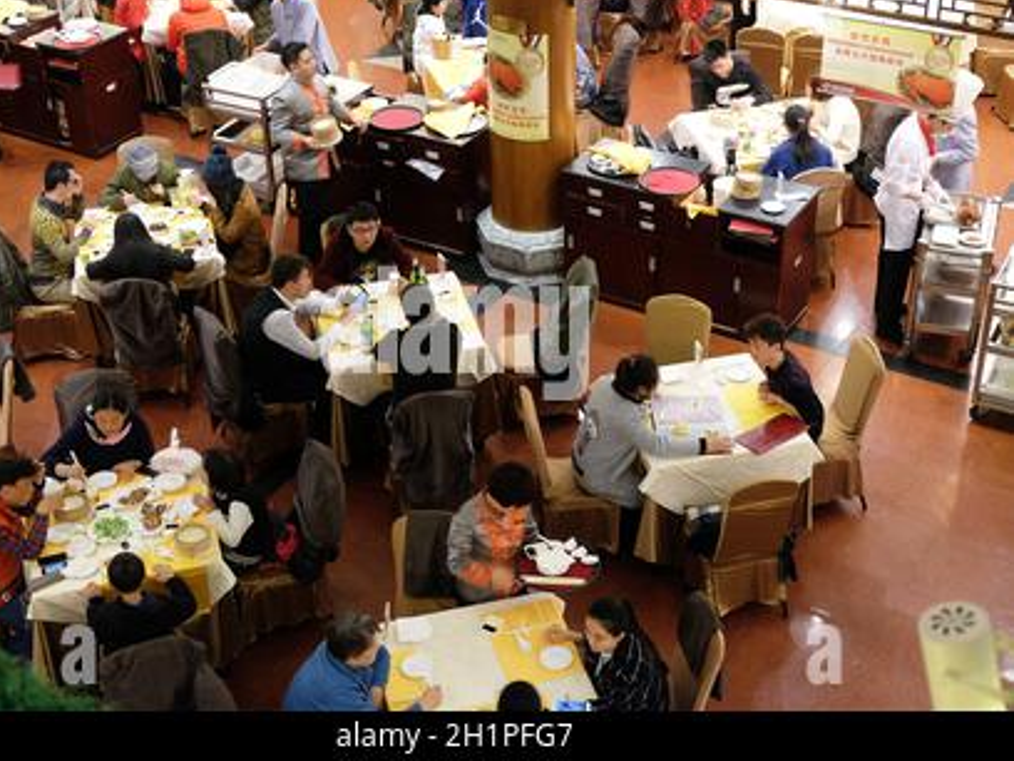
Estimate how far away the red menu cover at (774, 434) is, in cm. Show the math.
Edge pixels: (744, 448), (800, 418)
Actual size ~ 31.9 cm
Apparent size = sqrt((800 - 744)**2 + (448 - 418)**2) = 64 px
Focal length ~ 1440 px
Depth = focal length * actual size / apparent size = 1440 * 31.9 / 64 = 717.8 cm
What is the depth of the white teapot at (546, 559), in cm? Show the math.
Edge pixels: (526, 557), (573, 557)
Actual size ~ 21.1 cm
Apparent size = 573 - 526 = 47 px
Depth = focal length * actual size / apparent size = 1440 * 21.1 / 47 = 646.5 cm
